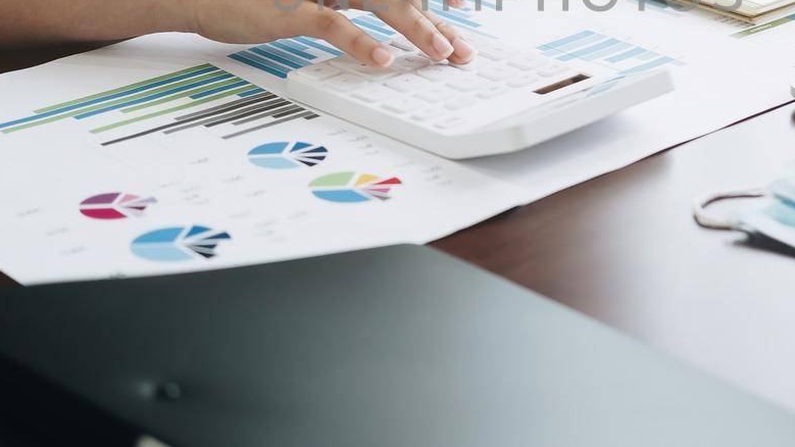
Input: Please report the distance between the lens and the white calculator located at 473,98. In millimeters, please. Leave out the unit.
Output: 918
